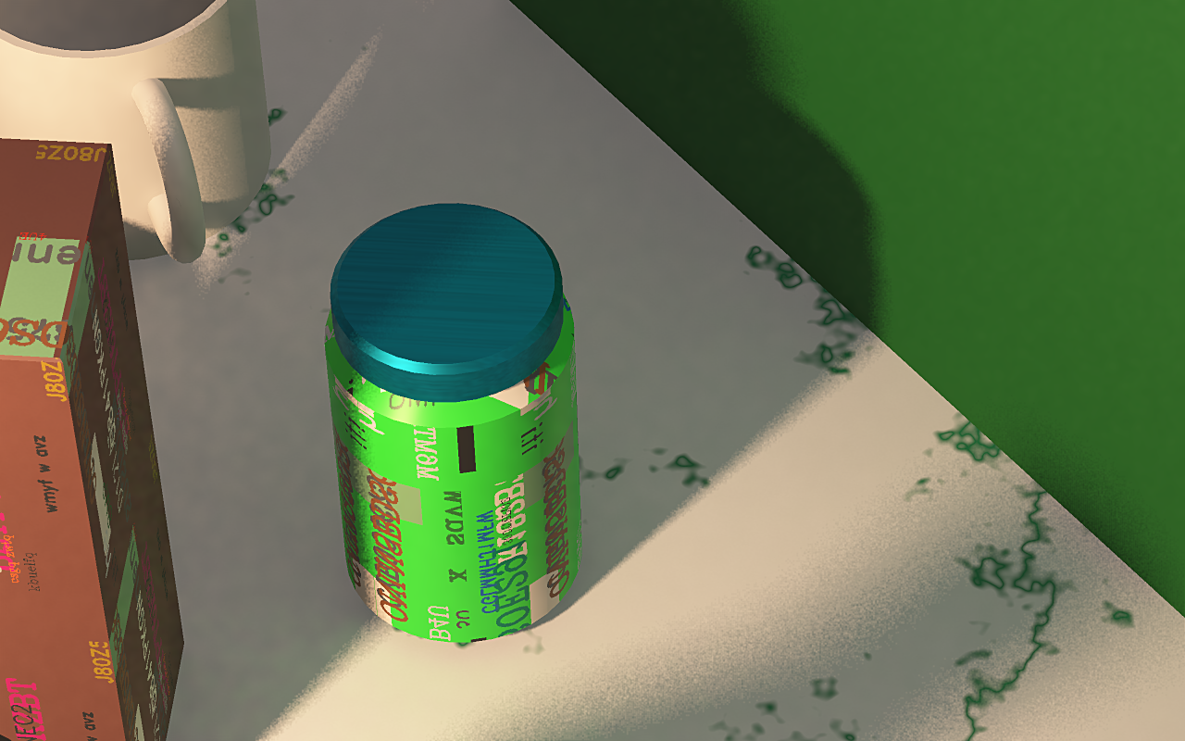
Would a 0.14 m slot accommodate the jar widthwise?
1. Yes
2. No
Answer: 1
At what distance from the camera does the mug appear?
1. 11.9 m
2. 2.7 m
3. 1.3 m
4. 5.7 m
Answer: 3
